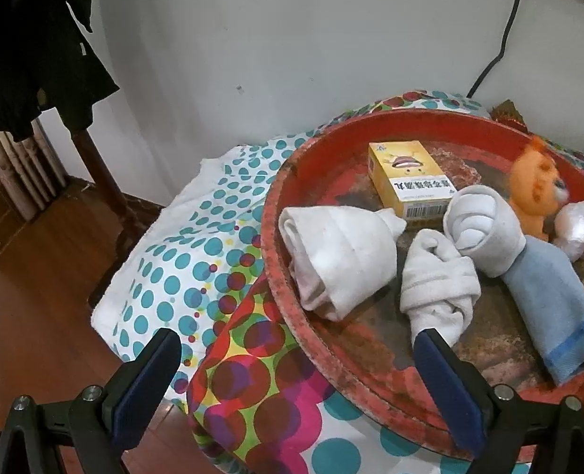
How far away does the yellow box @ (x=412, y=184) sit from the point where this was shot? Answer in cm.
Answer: 19.8 cm
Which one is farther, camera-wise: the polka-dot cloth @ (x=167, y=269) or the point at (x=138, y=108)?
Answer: The point at (x=138, y=108)
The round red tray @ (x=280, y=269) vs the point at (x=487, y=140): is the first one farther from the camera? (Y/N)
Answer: N
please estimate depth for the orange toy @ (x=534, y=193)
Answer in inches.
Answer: 5.7 in
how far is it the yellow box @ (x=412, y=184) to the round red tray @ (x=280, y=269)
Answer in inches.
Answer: 4.7 in
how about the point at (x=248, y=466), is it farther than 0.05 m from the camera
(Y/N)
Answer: Y
